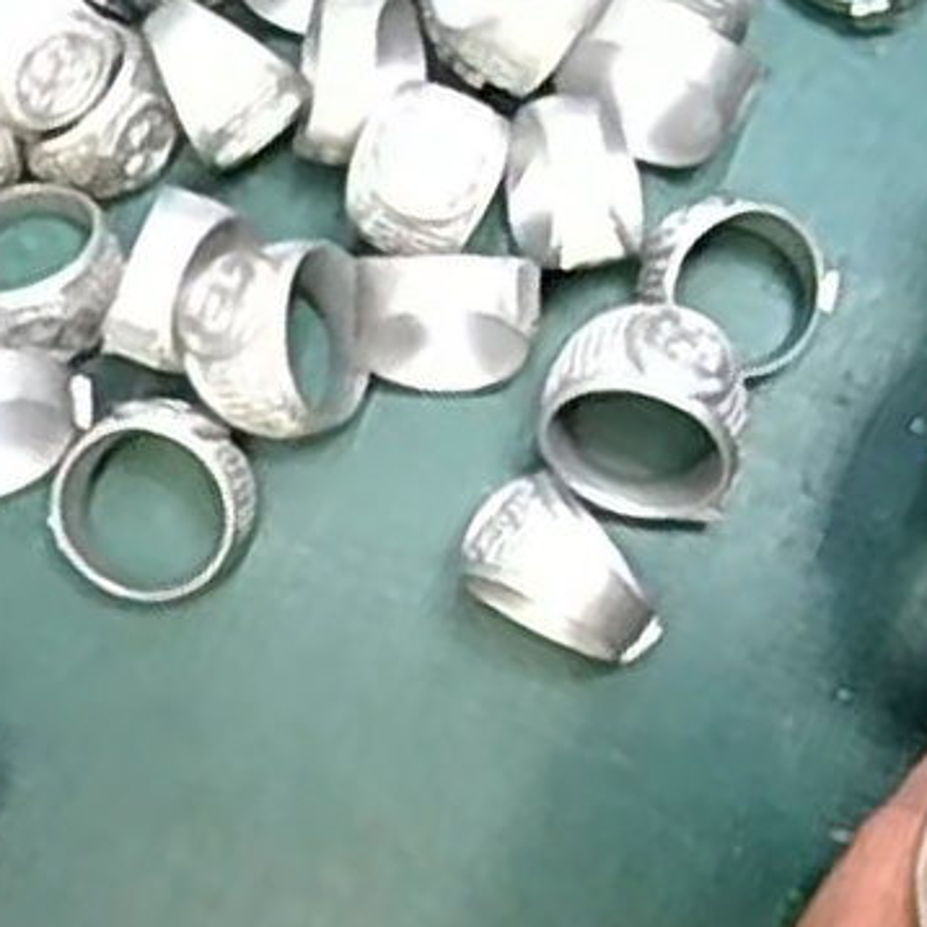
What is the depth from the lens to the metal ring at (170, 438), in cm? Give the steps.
Edge pixels: (46, 502), (258, 502)
True span parallel to the image plane ≈ 2.9 cm
Span in pixels = 258 - 46 = 212 px
Focal length ≈ 1900 px
Distance = focal length * true span / span in pixels = 1900 * 2.9 / 212 = 26.0 cm
